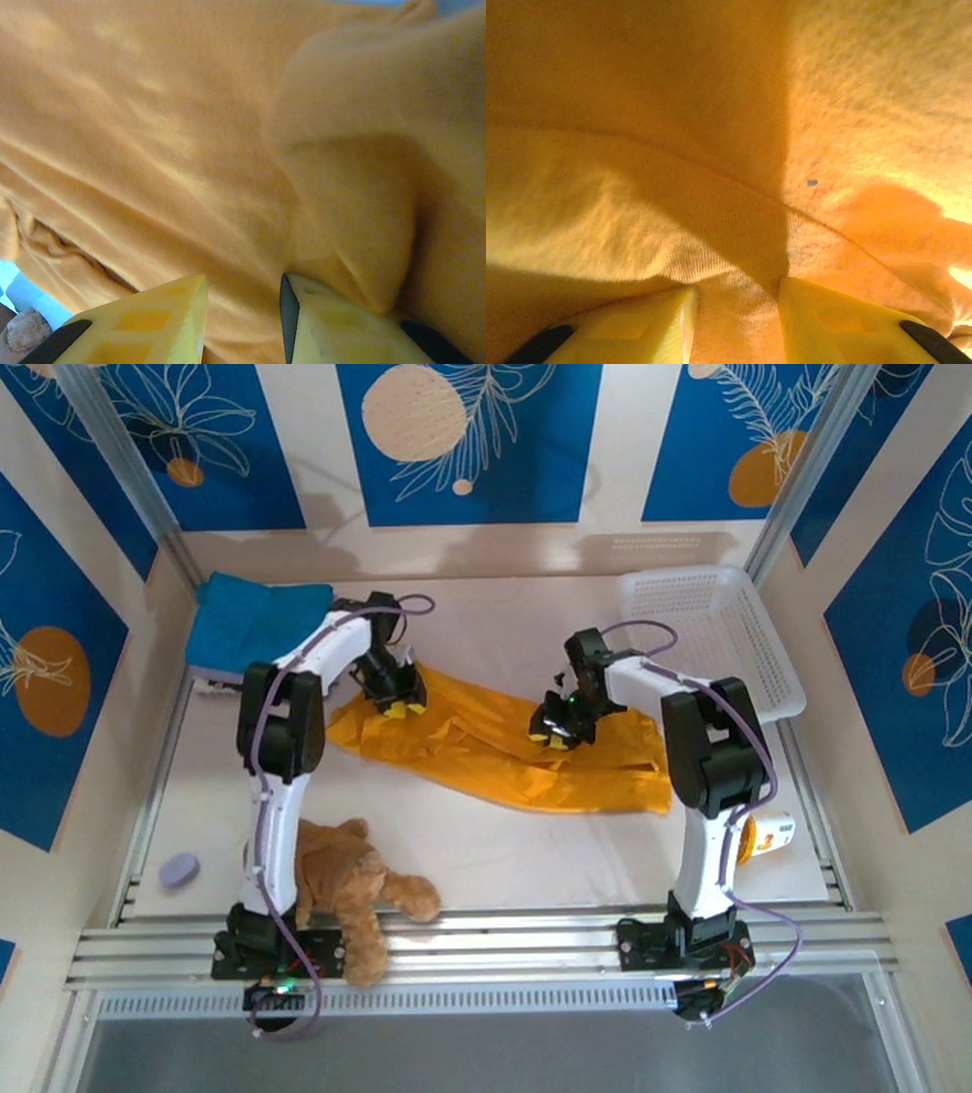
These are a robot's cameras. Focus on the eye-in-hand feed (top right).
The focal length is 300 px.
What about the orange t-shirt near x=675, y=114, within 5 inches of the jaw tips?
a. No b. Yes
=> b
